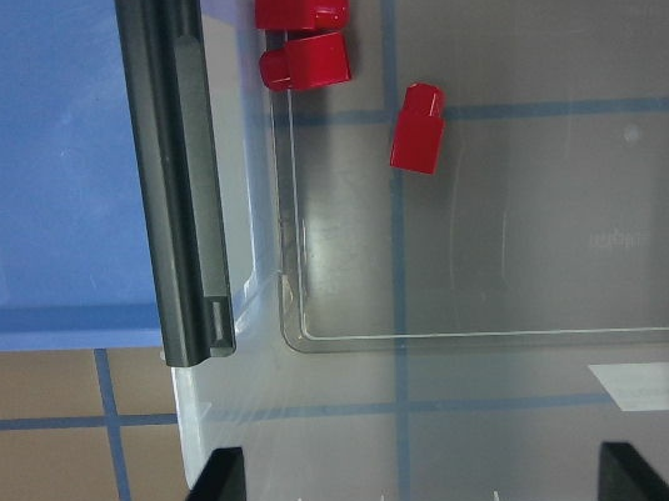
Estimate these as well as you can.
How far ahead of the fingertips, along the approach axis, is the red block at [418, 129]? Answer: 0.232 m.
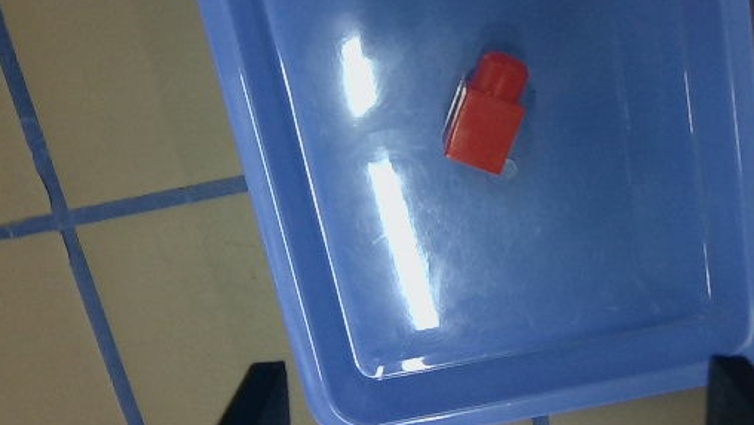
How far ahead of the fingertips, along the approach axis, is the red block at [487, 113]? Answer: 0.187 m.
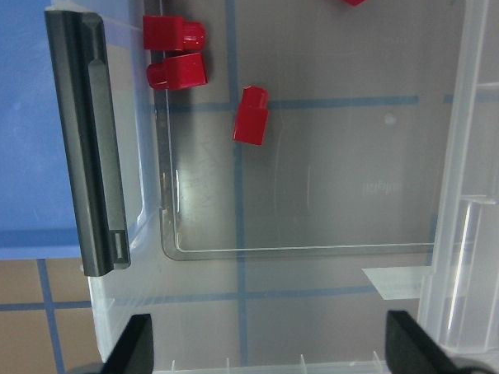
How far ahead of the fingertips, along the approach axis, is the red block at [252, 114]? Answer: 0.234 m.
